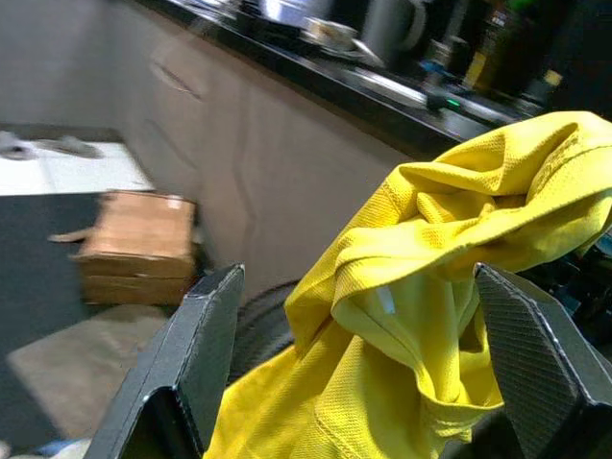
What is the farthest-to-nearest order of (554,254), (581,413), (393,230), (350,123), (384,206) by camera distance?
(350,123)
(384,206)
(393,230)
(554,254)
(581,413)

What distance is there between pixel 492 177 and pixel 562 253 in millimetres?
33

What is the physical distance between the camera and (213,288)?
0.09 metres

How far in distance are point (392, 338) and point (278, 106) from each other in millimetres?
871

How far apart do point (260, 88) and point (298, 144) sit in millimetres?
202

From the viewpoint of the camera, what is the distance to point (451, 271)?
0.14 m

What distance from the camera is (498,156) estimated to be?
0.14 metres

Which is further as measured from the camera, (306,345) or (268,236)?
(268,236)

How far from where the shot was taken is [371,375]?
6.43 inches

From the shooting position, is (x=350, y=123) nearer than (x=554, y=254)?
No

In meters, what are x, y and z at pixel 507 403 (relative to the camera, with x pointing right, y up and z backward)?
(0.046, -0.040, -0.089)

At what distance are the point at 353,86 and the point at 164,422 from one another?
776 mm

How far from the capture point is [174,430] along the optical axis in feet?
0.23

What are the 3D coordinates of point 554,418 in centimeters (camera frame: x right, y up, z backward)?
(4.5, -3.4, -7.1)

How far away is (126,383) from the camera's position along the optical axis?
6.9 centimetres

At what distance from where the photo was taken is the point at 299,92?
2.904ft

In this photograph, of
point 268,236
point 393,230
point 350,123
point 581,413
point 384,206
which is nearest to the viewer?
point 581,413

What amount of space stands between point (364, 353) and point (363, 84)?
726 millimetres

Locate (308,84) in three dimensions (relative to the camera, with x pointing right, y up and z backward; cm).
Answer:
(0.6, 31.7, -85.5)

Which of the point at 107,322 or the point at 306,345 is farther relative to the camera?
the point at 107,322

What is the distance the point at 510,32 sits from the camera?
97.7 centimetres

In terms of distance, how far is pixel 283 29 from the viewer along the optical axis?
103.4cm

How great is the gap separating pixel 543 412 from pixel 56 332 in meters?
1.19
